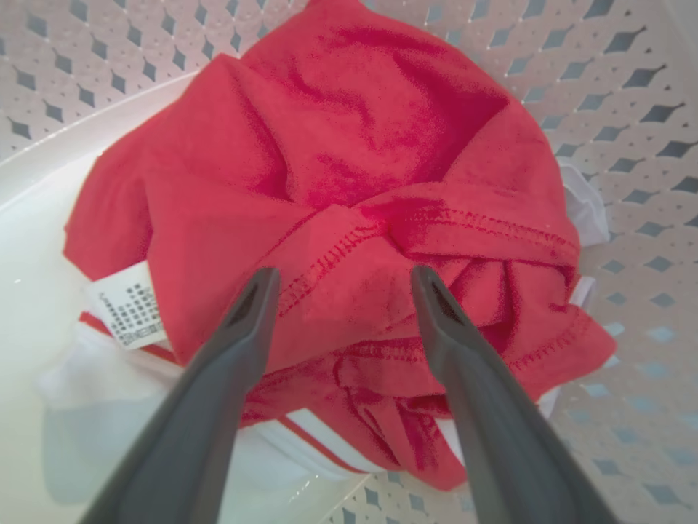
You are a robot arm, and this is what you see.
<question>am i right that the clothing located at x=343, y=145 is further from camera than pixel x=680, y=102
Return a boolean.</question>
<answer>true</answer>
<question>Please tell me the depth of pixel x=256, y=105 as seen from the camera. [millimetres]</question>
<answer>It's about 136 mm away.</answer>
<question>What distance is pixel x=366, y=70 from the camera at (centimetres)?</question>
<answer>Roughly 14 cm.</answer>
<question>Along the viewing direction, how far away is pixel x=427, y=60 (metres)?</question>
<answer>Pixel x=427, y=60 sits about 0.13 m away.</answer>
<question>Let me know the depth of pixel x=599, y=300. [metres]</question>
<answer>I'd say 0.13 m.</answer>
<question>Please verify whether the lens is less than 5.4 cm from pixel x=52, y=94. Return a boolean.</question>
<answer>false</answer>
